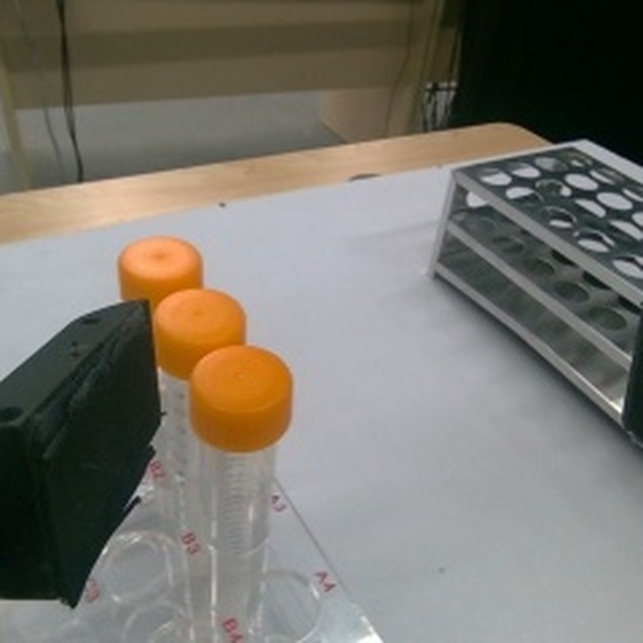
Does dragging the perforated metal rack at column 574, row 237 leftward take it away from the middle of the image?
No.
Which image half, left or right, should the arm drop a lid in so it is on the other side from the part of the perforated metal rack at column 574, row 237?
Left.
